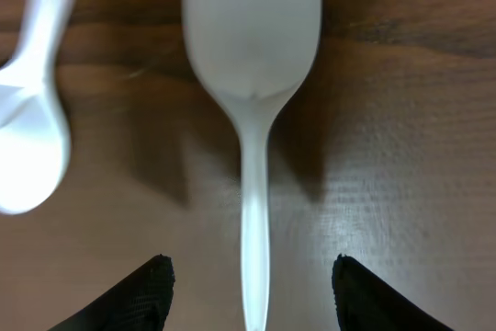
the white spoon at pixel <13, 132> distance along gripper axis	1 inch
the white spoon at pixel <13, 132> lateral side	left
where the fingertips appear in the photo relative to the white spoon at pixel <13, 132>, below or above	below
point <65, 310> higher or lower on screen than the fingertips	lower
